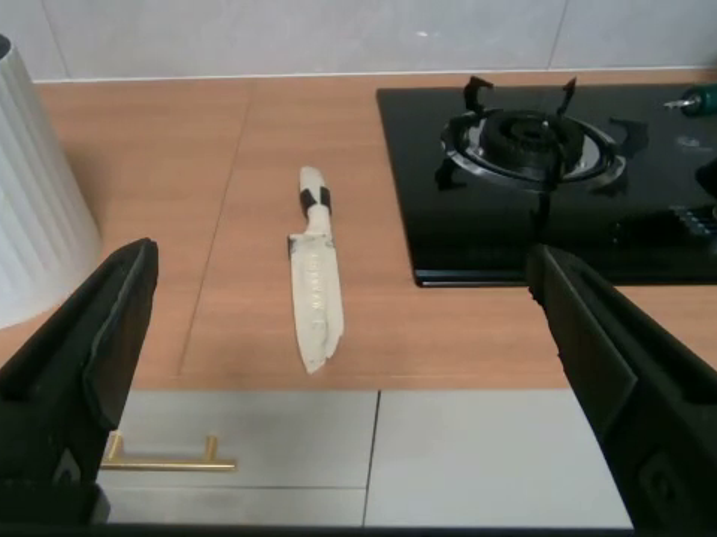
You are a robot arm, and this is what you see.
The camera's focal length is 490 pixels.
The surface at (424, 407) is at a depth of 43.7 cm.
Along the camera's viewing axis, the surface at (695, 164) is 61.3 cm out.
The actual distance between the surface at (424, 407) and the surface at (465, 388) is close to 6.1 cm.
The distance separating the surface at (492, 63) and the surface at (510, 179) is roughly 32.9 cm.
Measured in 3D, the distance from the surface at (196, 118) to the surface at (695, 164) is 63.0 cm.
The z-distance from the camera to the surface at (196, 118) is 65.9 cm.
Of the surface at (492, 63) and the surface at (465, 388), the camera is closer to the surface at (465, 388).
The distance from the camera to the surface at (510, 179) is 57.3 cm.
